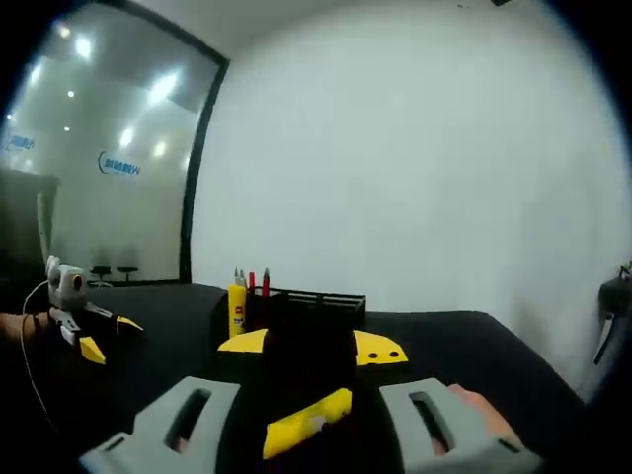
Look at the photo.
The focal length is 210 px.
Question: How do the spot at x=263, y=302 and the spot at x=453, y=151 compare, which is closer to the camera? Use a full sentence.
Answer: In the comparison between the spot at x=263, y=302 and the spot at x=453, y=151, the closer to the camera is the spot at x=263, y=302.

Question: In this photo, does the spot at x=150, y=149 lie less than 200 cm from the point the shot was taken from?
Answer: yes

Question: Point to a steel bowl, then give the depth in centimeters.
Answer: This photo doesn't show any steel bowl.

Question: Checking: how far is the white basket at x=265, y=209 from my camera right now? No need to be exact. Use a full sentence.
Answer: This image doesn't seem to have a white basket in it.

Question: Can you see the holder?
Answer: yes

